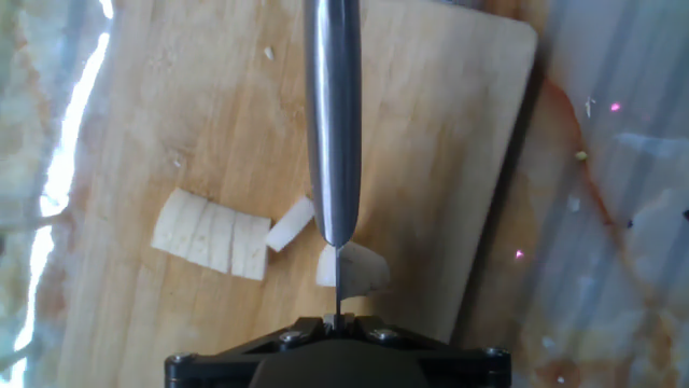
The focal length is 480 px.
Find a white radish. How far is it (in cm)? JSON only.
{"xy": [291, 225], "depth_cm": 28.4}
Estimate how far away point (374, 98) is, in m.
0.28
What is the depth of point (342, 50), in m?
0.14
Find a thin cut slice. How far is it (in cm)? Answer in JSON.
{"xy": [252, 226], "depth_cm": 28.4}
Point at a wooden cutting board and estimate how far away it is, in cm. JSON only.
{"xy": [199, 130], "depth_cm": 28.8}
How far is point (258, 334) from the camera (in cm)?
30.6
